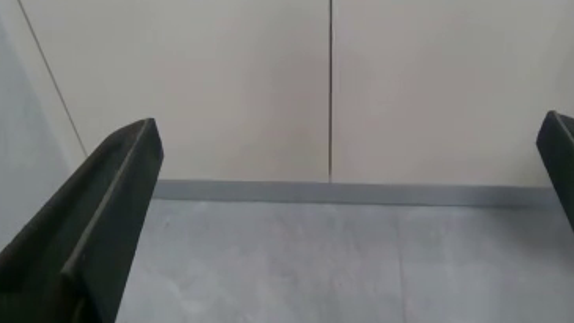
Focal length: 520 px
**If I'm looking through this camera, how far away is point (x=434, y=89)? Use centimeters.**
It's about 74.4 cm away.

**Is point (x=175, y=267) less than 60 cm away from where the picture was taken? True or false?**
false

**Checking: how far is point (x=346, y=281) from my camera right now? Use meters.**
It's about 0.917 m away.

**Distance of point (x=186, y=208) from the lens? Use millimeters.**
It's roughly 1056 mm from the lens.

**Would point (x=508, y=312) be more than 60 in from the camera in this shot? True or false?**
false

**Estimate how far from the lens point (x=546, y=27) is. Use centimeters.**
Somewhere near 65.8 cm.

